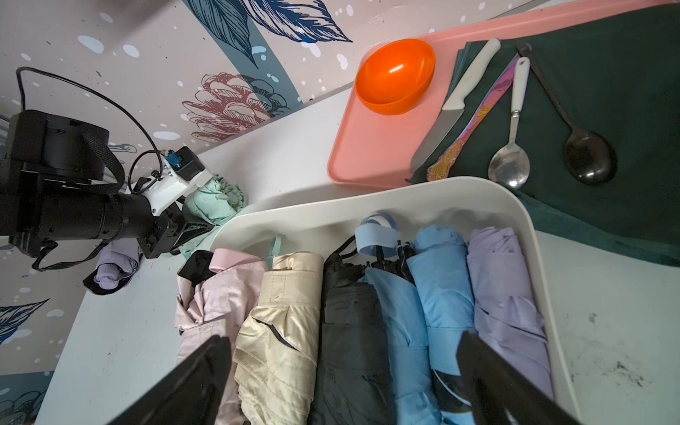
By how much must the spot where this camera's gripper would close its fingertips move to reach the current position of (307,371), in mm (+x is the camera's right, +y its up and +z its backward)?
(-30, -79, -110)

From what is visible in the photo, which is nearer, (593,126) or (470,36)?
(593,126)

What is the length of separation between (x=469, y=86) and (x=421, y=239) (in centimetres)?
22.3

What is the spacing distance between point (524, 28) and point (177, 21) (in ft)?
1.795

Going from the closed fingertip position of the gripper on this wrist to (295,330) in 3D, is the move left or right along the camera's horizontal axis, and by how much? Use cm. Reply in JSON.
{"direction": "left", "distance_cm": 4.1}

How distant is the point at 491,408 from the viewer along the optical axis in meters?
0.078

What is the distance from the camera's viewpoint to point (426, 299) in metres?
0.208

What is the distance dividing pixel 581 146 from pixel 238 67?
1.798 ft

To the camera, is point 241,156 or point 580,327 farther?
point 241,156

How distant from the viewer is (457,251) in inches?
8.50

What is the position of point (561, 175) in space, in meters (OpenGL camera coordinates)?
(0.229, 0.033, -0.247)

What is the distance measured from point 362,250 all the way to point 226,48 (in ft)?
1.478

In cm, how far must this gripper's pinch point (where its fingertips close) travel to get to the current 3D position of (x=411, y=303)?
13.8

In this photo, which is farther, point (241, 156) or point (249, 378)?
point (241, 156)

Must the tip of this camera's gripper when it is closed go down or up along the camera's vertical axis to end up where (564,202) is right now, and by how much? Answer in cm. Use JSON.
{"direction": "up", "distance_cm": 5.8}

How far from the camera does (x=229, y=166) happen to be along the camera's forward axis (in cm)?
52.2

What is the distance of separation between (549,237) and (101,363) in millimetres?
739

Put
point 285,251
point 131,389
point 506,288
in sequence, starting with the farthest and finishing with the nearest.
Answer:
point 131,389 → point 285,251 → point 506,288

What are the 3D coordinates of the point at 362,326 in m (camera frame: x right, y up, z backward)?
(0.017, -0.082, -0.181)

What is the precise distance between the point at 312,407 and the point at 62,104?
77.8cm

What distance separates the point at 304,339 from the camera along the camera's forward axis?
211mm

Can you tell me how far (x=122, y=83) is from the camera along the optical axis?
0.496 meters

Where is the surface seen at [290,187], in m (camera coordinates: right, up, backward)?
(-0.088, 0.037, -0.418)

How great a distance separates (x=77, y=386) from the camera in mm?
455

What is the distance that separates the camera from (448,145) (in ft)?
1.028

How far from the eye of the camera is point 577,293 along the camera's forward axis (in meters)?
0.216

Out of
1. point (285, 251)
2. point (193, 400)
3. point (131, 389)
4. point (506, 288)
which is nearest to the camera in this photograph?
point (193, 400)
